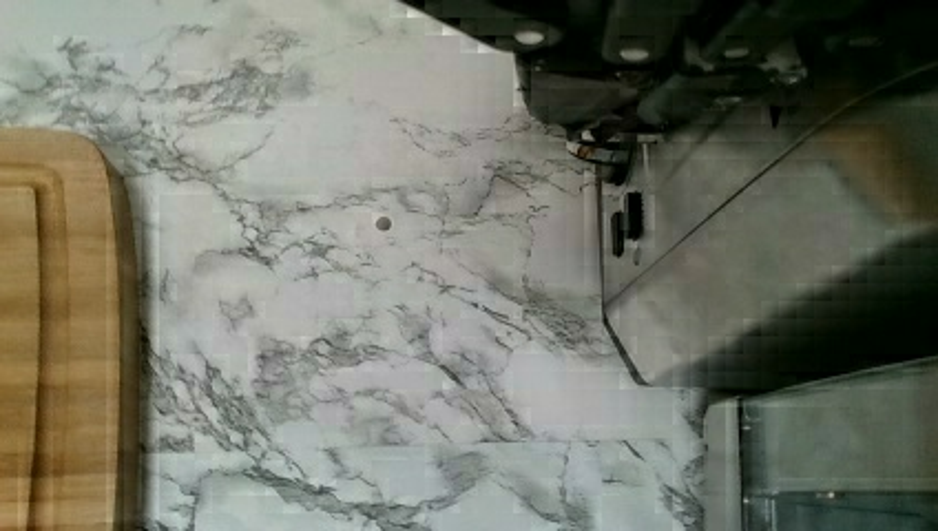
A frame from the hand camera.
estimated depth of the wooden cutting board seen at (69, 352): 9.0 in
